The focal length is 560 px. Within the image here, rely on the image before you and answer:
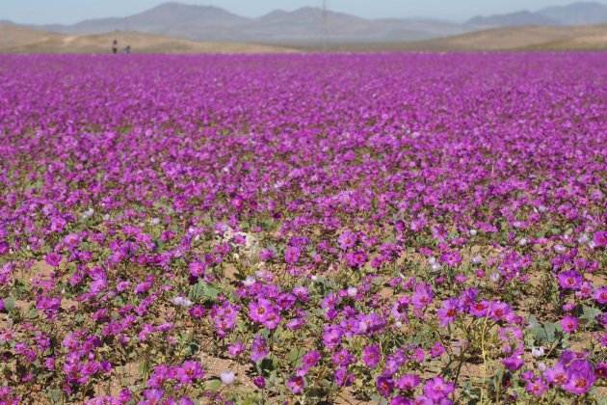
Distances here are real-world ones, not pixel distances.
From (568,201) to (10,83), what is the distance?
26.4m

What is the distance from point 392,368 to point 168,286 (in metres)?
2.64

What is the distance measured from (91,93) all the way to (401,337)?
831 inches

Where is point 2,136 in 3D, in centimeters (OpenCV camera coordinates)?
(-753, -165, 1405)

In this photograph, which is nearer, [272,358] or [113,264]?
[272,358]

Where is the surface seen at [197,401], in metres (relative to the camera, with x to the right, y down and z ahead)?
(-0.78, 1.45, 4.10)

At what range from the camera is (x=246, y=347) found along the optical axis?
4.79 metres

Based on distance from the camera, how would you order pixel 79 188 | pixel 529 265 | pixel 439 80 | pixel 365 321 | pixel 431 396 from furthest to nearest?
pixel 439 80
pixel 79 188
pixel 529 265
pixel 365 321
pixel 431 396

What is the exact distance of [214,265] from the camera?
571 centimetres

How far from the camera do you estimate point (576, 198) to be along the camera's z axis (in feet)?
25.8

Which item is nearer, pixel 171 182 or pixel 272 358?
pixel 272 358

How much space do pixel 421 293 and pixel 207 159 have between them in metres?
7.17

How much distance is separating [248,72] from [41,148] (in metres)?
22.3

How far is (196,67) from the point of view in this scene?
131ft

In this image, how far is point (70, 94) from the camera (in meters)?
22.2

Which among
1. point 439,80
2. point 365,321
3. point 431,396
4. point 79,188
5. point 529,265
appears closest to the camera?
point 431,396

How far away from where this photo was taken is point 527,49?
67.5m

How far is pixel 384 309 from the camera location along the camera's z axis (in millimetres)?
5059

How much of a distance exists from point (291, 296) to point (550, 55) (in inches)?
2028

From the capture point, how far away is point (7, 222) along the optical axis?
23.9 ft

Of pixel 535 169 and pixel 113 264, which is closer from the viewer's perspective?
pixel 113 264

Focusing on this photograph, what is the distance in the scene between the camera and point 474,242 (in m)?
6.91

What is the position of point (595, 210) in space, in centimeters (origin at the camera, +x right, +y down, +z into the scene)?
(408, 11, 785)
